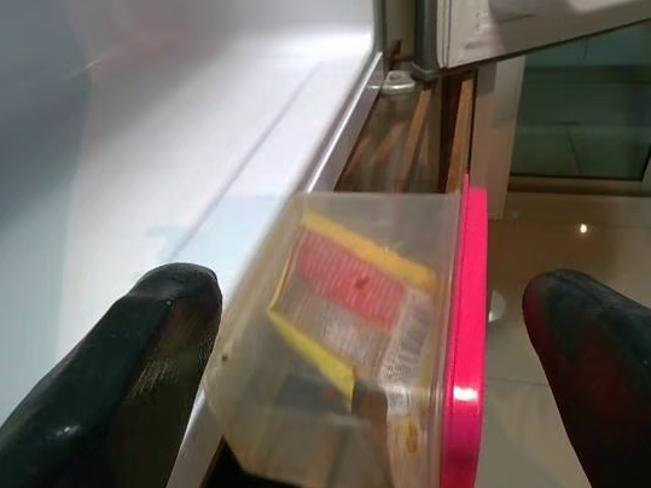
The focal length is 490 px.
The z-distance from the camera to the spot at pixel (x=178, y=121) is 27.4 centimetres.
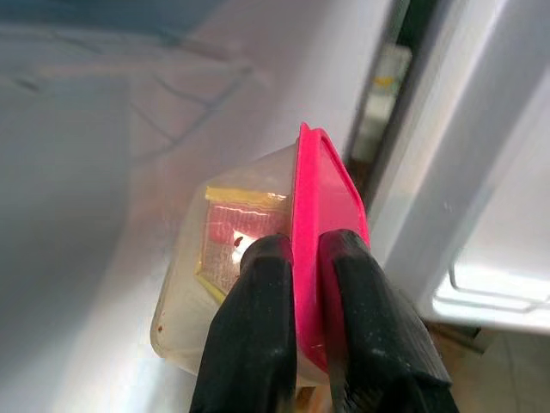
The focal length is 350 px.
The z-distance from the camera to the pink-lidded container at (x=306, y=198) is 10.4 centimetres.
